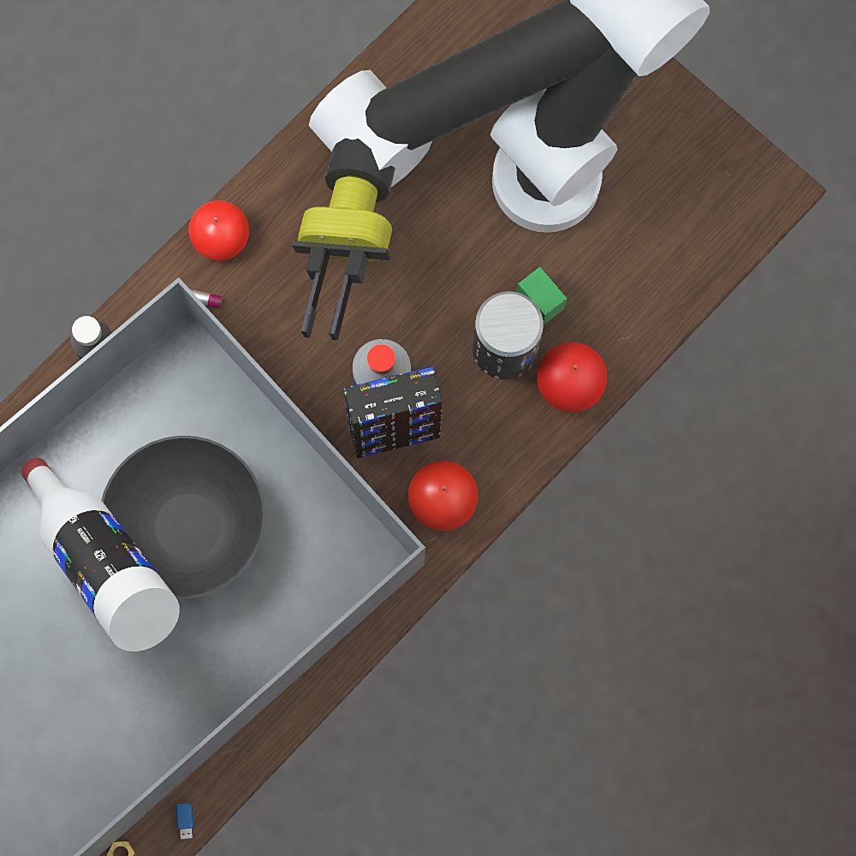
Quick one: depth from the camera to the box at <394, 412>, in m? 2.05 m.
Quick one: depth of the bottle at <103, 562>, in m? 1.98 m.
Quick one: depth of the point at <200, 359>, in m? 2.23 m.
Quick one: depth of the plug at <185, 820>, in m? 2.11 m.
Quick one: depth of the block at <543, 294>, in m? 2.21 m.
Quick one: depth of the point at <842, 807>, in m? 2.89 m.
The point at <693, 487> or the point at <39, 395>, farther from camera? The point at <693, 487>.
